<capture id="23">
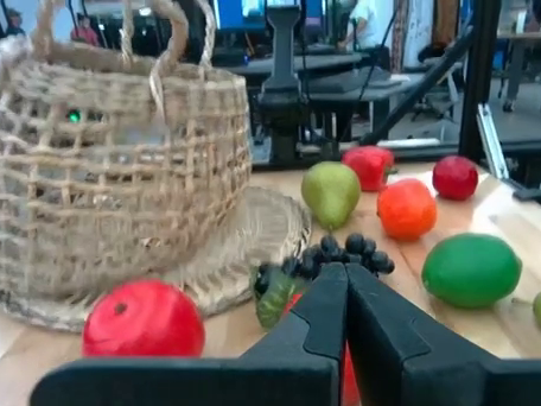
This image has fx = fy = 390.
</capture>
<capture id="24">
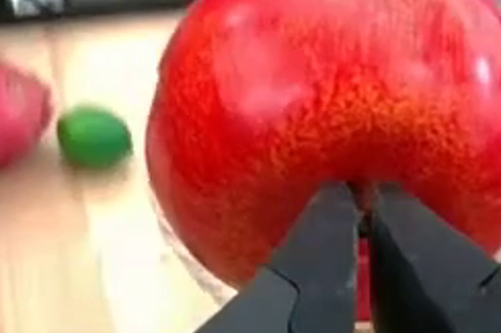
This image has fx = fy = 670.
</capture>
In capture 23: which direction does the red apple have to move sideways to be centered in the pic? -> left
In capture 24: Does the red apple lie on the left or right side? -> right
